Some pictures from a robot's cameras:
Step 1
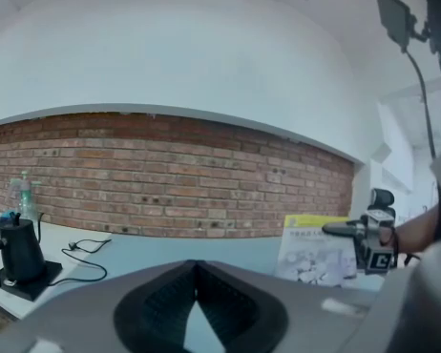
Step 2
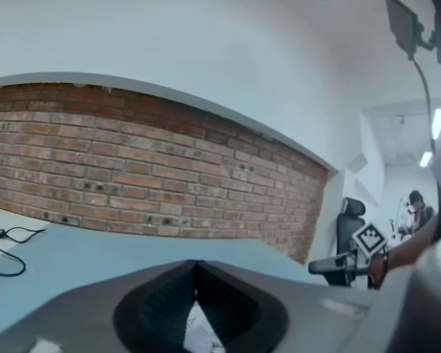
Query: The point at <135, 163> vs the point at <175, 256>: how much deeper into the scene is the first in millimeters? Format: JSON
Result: {"value_mm": 79}
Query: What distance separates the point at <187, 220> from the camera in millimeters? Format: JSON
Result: {"value_mm": 690}
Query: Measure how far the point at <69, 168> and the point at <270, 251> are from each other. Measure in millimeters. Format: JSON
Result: {"value_mm": 1092}
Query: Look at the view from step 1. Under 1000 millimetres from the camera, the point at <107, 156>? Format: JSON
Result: {"value": true}
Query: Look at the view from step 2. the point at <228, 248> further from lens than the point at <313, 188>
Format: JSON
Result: {"value": false}
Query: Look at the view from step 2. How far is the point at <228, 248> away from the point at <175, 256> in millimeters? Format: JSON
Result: {"value_mm": 296}
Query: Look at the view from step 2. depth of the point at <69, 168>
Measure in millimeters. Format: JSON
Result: {"value_mm": 418}
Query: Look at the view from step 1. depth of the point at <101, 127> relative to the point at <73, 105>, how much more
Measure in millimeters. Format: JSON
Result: {"value_mm": 151}
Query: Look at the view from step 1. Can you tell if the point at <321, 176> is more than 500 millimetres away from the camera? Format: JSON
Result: {"value": true}
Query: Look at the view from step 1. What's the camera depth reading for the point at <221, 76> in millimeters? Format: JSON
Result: {"value_mm": 687}
